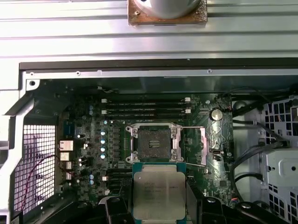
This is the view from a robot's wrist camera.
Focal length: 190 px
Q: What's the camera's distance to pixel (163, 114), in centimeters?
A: 33.6cm
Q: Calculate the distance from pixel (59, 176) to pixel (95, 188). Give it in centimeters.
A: 6.4cm
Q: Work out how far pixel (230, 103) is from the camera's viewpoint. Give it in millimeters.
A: 336mm
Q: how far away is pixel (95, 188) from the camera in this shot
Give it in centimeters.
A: 33.0cm
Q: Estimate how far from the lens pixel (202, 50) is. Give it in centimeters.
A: 35.3cm
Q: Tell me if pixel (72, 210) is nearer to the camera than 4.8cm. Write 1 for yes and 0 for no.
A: 0
